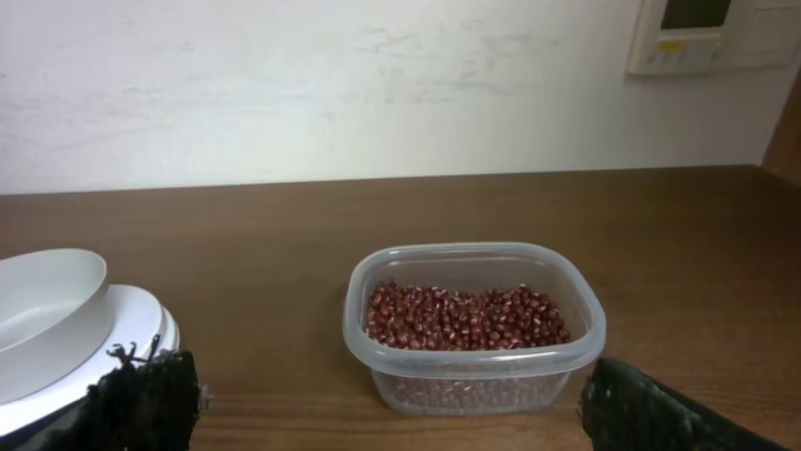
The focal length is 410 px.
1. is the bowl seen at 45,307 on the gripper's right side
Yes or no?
No
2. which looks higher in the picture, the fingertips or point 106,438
The fingertips
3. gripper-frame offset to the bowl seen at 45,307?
0.277 m left, 0.119 m down and 0.186 m forward
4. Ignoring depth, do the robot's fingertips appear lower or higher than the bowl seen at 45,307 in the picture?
Lower
